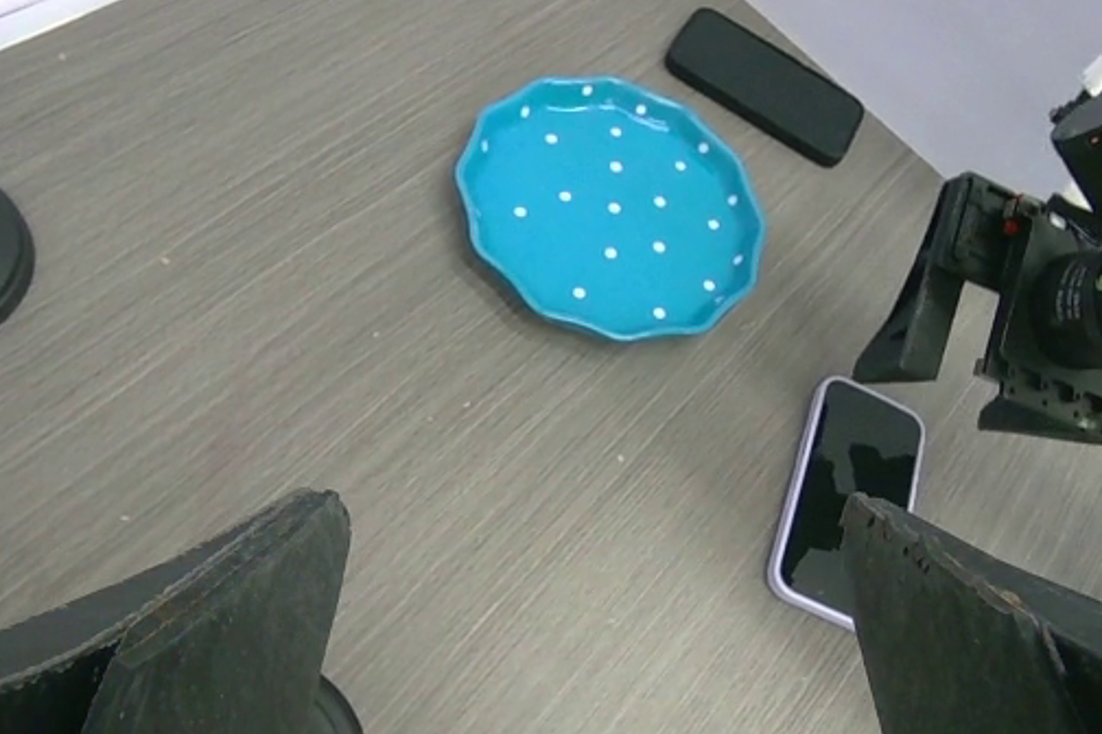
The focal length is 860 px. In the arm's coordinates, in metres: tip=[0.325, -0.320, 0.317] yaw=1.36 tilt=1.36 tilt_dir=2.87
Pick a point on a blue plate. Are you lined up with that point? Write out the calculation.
Blue plate: at (613, 206)
Spot straight below the gripper: (432, 720)
Error right in the picture ≈ 0.083 m
Error up in the picture ≈ 0.310 m
Picture right, in the arm's axes = (cos(yaw), sin(yaw)) = (cos(1.36), sin(1.36)) = (0.209, 0.978)
Picture up, in the arm's axes = (-sin(yaw), cos(yaw)) = (-0.978, 0.209)
Move = error right · picture right + error up · picture up = 0.083 · (0.209, 0.978) + 0.310 · (-0.978, 0.209) = (-0.286, 0.146) m
New position = tip + move = (0.325, -0.320) + (-0.286, 0.146) = (0.039, -0.174) m
Distance to move = √((-0.286)² + 0.146²) = 0.321 m
Lined up (within 0.02 m)? 0.321 ≥ 0.02, so no
